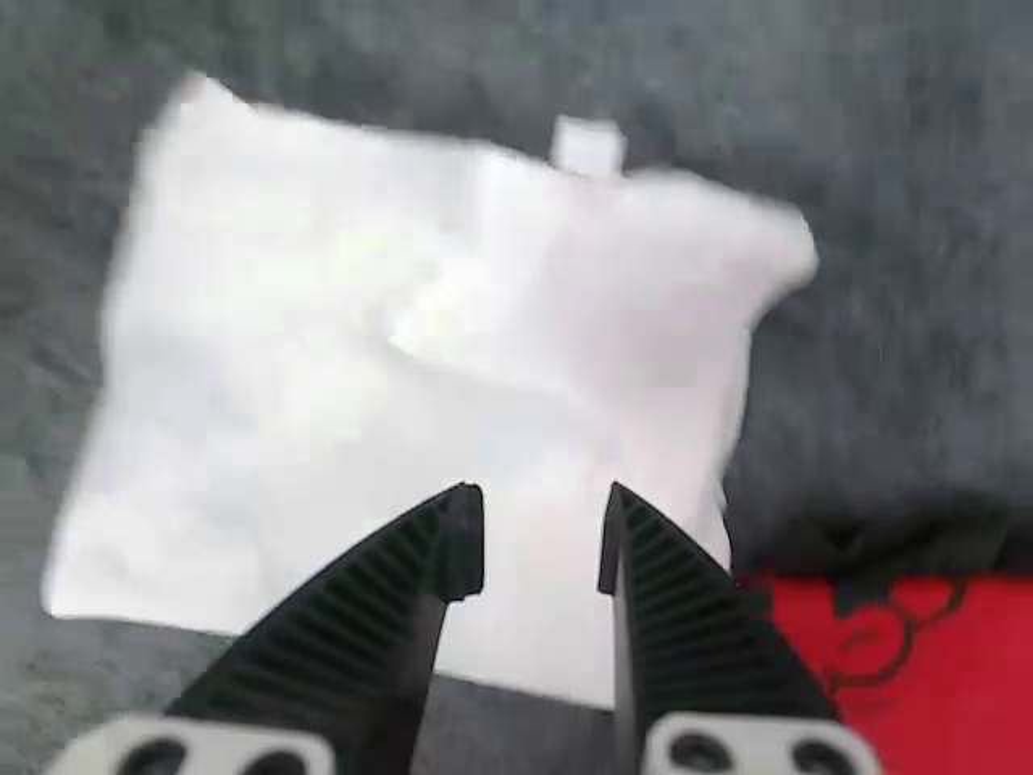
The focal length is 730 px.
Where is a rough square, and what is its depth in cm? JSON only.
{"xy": [405, 357], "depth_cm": 20.2}
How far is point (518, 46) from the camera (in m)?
0.186
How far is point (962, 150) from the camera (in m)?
0.202
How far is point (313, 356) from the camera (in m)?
0.199
